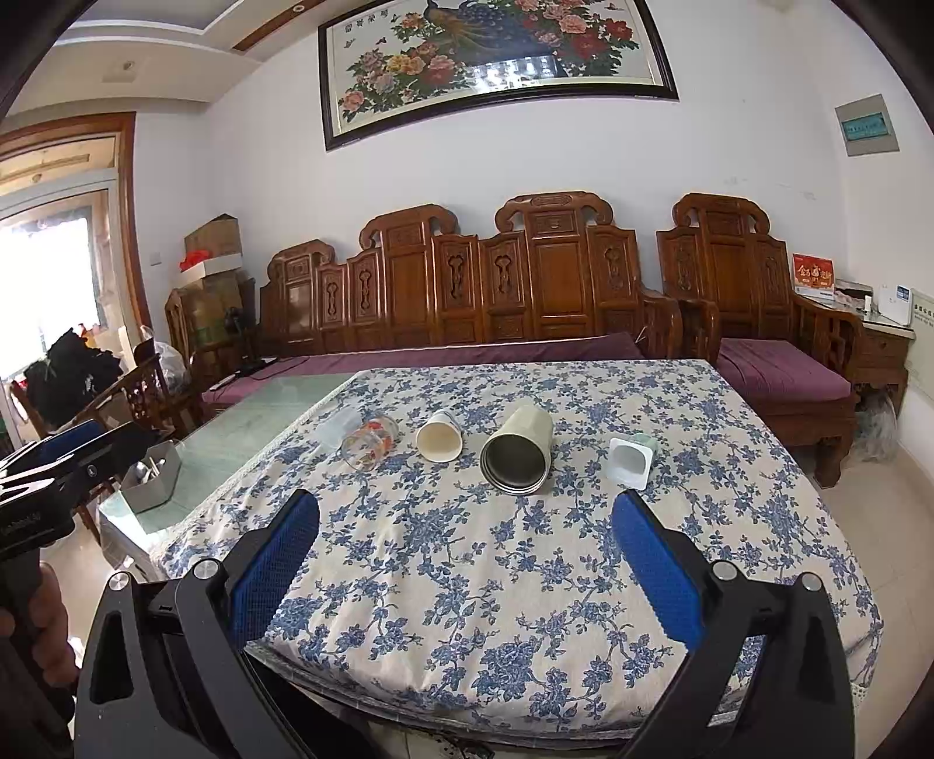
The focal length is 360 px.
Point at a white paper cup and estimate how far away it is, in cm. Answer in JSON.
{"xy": [439, 441], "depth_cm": 56.0}
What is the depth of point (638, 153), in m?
1.196
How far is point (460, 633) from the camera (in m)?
0.282
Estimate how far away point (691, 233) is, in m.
1.224
